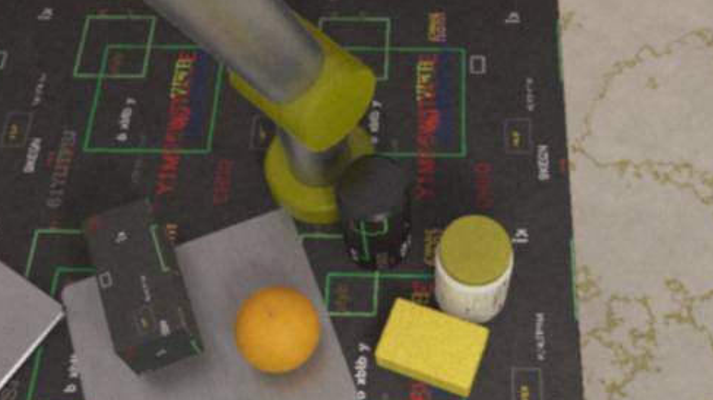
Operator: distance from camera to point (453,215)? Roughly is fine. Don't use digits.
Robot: Ninety-one centimetres
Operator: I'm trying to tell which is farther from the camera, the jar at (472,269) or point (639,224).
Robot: Point (639,224)
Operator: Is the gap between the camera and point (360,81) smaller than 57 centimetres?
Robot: No
